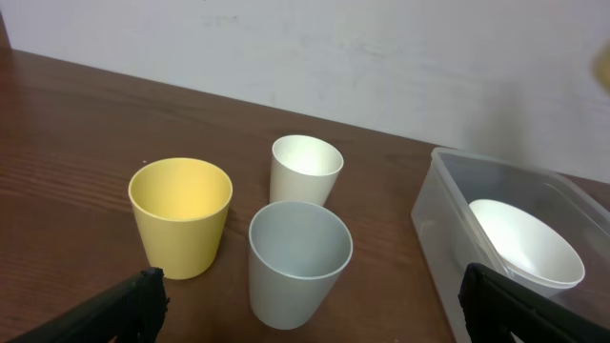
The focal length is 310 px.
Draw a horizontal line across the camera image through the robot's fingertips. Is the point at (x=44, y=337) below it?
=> yes
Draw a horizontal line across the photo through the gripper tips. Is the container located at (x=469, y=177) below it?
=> no
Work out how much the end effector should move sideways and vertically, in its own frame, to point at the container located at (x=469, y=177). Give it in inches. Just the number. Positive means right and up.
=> (+7.9, -4.0)
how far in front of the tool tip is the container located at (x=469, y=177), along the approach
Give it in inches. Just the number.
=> 10.5
